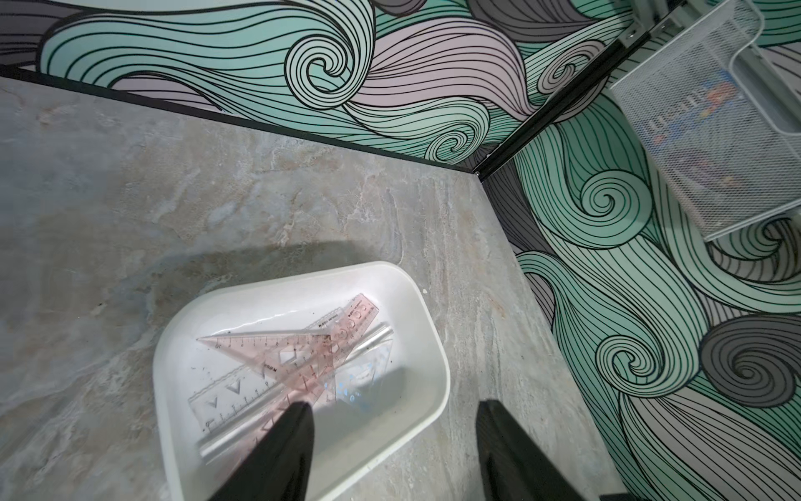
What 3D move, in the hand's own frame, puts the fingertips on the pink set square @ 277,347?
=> Left by 118 mm / down by 117 mm / forward by 151 mm.
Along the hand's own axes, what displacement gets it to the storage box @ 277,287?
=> Left by 105 mm / down by 49 mm / forward by 149 mm.
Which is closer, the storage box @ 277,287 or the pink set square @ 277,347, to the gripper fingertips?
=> The storage box.
